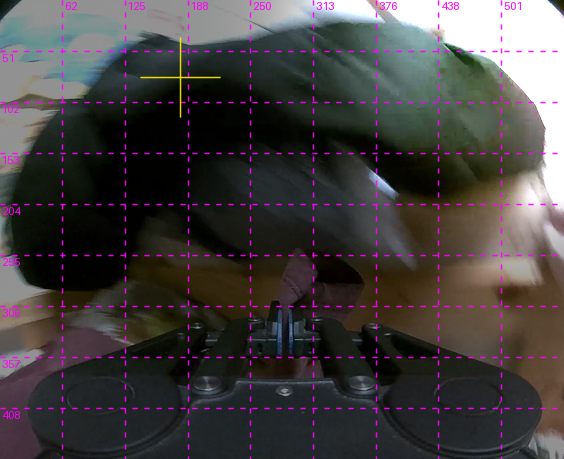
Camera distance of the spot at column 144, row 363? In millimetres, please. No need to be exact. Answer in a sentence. The camera is separated from the spot at column 144, row 363 by 60mm.
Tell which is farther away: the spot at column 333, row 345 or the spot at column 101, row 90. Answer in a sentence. Measured from the camera, the farther of the spot at column 333, row 345 and the spot at column 101, row 90 is the spot at column 101, row 90.
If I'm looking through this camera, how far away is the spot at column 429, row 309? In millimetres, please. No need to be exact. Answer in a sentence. As far as I can tell, the spot at column 429, row 309 is 192mm from the camera.
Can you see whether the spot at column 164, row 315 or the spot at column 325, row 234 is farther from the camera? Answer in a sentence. In terms of distance to the camera, between the spot at column 164, row 315 and the spot at column 325, row 234 the larger belongs to the spot at column 164, row 315.
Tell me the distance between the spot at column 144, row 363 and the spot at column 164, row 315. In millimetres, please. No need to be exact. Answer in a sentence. The real-world distance between the spot at column 144, row 363 and the spot at column 164, row 315 is approximately 298mm.
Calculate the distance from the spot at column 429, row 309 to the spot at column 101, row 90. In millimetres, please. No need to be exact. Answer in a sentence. The straight-line distance between the spot at column 429, row 309 and the spot at column 101, row 90 is 360mm.
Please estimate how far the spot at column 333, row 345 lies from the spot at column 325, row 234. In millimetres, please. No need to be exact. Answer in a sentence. Measured point to point, the spot at column 333, row 345 and the spot at column 325, row 234 are 121mm apart.
